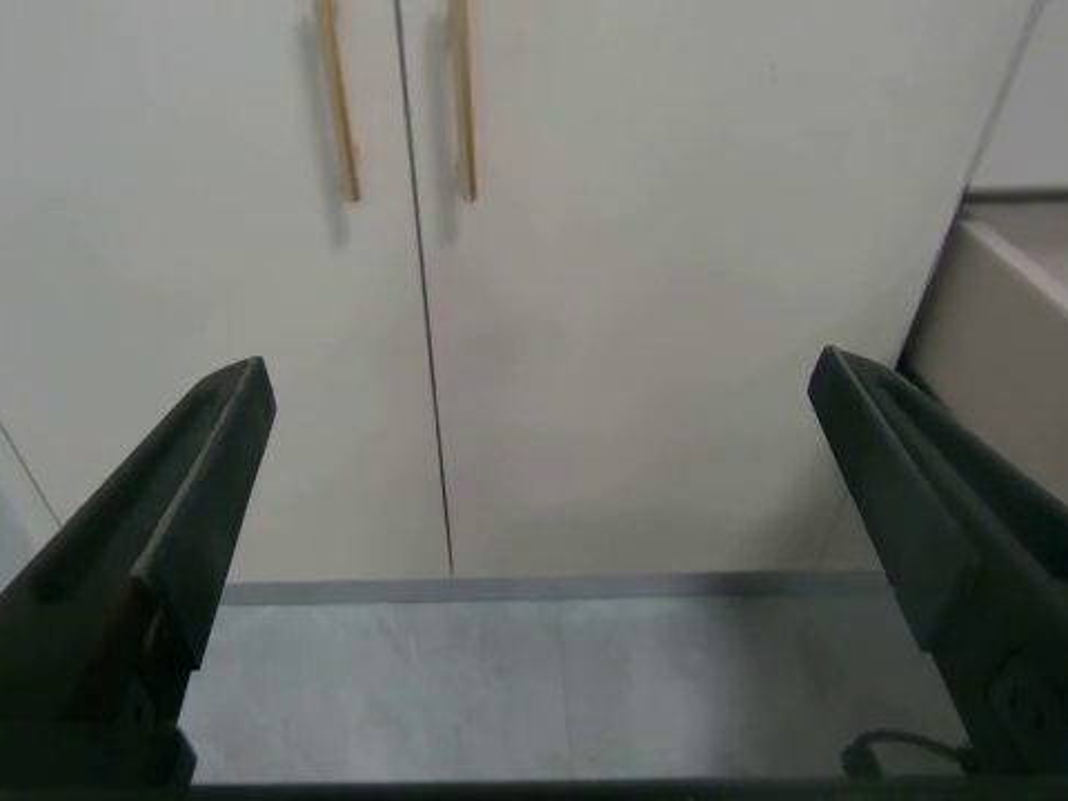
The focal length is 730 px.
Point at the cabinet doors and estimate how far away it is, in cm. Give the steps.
Location: (628, 245)
Opposite edges: (428, 288), (922, 288)
Size in pixels = 922 - 428 = 494 px
True size ≈ 40.2 cm
Depth = focal length · true size / size in pixels = 730 · 40.2 / 494 = 59.4 cm
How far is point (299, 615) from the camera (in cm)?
89.2
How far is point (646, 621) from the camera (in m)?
0.88
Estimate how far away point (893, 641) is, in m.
0.86
